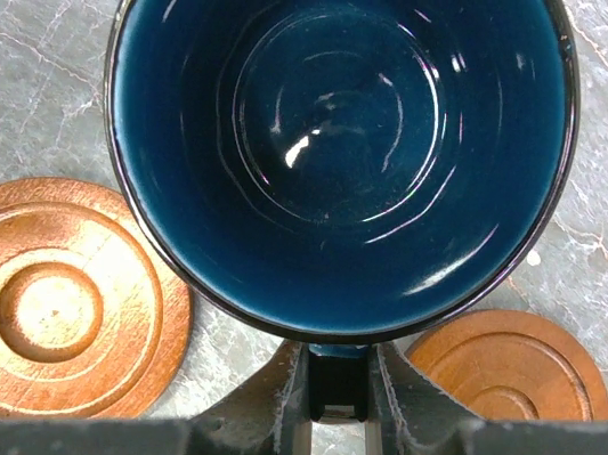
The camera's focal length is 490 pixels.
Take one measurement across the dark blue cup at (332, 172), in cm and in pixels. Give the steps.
Real span ≈ 9.4 cm
Endpoints: (116, 172), (567, 172)
Apparent span = 567 − 116 = 451 px
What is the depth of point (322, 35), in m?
0.130
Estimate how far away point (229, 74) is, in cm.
12.1
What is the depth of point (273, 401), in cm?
8.5
